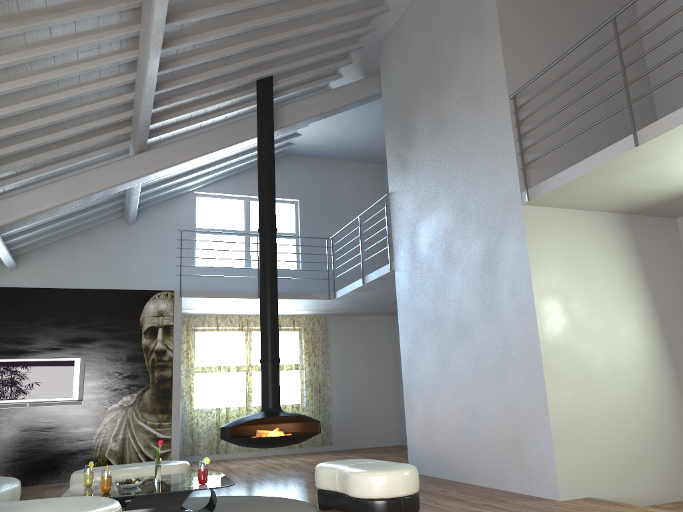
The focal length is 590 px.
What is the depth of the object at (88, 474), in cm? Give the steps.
Edges: (89, 461), (89, 487)
Real size: about 20.1 cm
Size in the image = 487 - 461 = 26 px
Distance from the camera = focal length * real size / size in the image = 590 * 20.1 / 26 = 456.1 cm
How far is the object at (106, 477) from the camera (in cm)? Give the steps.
Edges: (107, 464), (107, 493)
Real size: about 20.8 cm
Size in the image = 493 - 464 = 29 px
Distance from the camera = focal length * real size / size in the image = 590 * 20.8 / 29 = 423.2 cm
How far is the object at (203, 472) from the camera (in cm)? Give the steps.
Edges: (205, 457), (202, 484)
Real size: about 20.7 cm
Size in the image = sqrt((205 - 202)^2 + (484 - 457)^2) = 27 px
Distance from the camera = focal length * real size / size in the image = 590 * 20.7 / 27 = 452.3 cm
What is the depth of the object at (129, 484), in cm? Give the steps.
Edges: (116, 485), (139, 482)
Real size: about 17.5 cm
Size in the image = sqrt((139 - 116)^2 + (485 - 482)^2) = 23 px
Distance from the camera = focal length * real size / size in the image = 590 * 17.5 / 23 = 448.9 cm
